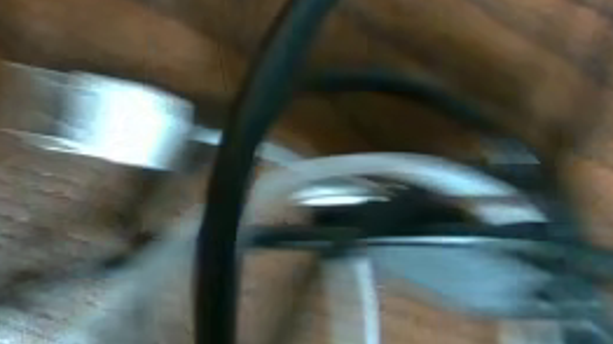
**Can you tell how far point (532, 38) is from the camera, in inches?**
6.6

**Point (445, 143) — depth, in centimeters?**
16.5

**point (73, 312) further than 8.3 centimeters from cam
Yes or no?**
yes

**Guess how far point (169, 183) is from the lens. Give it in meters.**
0.145

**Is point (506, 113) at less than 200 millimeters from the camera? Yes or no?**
yes

